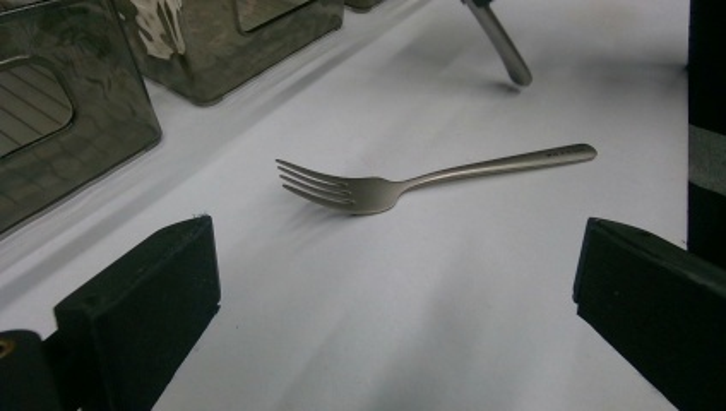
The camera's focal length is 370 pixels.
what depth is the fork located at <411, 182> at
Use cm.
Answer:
That's 19.6 cm.
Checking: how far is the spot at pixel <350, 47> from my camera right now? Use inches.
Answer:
Maybe 11.2 in.
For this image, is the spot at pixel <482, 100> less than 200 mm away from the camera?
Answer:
No.
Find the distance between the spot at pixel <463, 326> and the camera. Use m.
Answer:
The camera is 0.150 m from the spot at pixel <463, 326>.
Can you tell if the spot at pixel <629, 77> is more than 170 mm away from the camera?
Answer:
Yes.
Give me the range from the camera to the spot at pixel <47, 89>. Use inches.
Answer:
The camera is 5.6 in from the spot at pixel <47, 89>.
